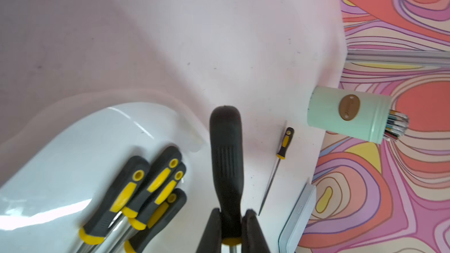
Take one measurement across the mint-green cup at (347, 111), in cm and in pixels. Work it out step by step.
Actual size ≈ 9.6 cm
Edges: (342, 134), (353, 91)
Size in the image = sqrt((353 - 342)^2 + (134 - 91)^2) = 44 px
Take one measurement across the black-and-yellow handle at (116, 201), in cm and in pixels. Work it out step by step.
Actual size ≈ 1.6 cm
Edges: (105, 194), (123, 206)
Size in the image = sqrt((123 - 105)^2 + (206 - 194)^2) = 22 px
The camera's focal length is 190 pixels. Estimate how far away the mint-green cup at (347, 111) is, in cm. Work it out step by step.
Depth = focal length * actual size / size in the image = 190 * 9.6 / 44 = 41.5 cm
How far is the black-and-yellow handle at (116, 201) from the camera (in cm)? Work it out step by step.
Depth = focal length * actual size / size in the image = 190 * 1.6 / 22 = 13.8 cm
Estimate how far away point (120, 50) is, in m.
0.137
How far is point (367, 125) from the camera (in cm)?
41.1
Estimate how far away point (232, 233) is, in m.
0.092
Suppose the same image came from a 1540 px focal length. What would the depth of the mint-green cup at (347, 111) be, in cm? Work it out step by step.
Depth = focal length * actual size / size in the image = 1540 * 9.6 / 44 = 336.0 cm
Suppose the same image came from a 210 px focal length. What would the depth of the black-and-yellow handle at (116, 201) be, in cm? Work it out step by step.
Depth = focal length * actual size / size in the image = 210 * 1.6 / 22 = 15.3 cm
